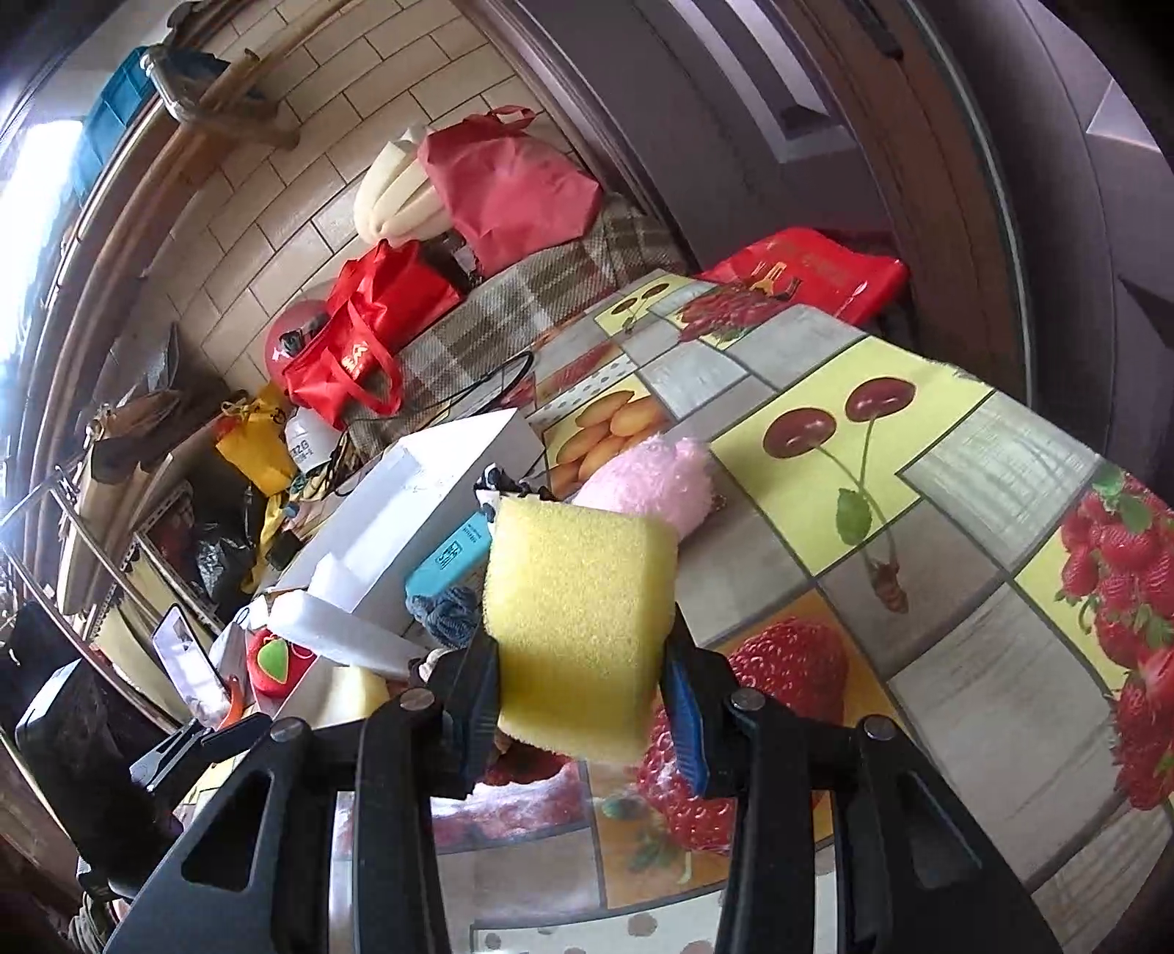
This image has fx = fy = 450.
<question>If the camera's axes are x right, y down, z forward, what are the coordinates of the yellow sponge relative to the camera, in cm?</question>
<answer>(-0.1, 1.8, 9.5)</answer>
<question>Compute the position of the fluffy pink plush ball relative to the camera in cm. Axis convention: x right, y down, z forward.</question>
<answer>(3.1, -0.7, 18.3)</answer>
